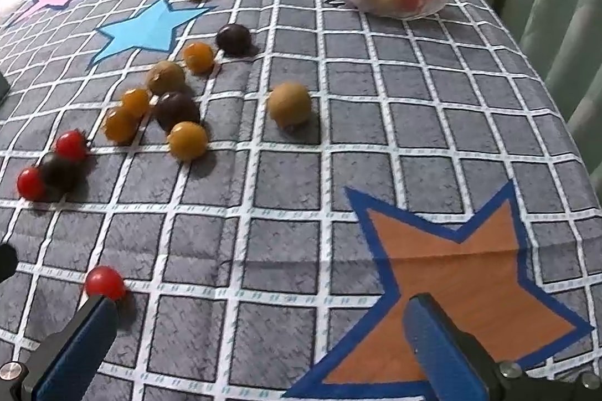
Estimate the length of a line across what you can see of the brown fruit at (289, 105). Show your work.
Actual span ≈ 2.6 cm
Edges: (267, 113), (311, 99)
Span in the image = √((311 - 267)² + (113 - 99)²) = 46 px
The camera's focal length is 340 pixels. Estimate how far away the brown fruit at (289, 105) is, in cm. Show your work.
Depth = focal length × actual span / span in the image = 340 × 2.6 / 46 = 19.2 cm
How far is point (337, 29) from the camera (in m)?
0.250
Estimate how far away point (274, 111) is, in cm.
18.4
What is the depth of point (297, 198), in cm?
16.9
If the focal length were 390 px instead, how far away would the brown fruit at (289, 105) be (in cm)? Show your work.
Depth = focal length × actual span / span in the image = 390 × 2.6 / 46 = 22.0 cm
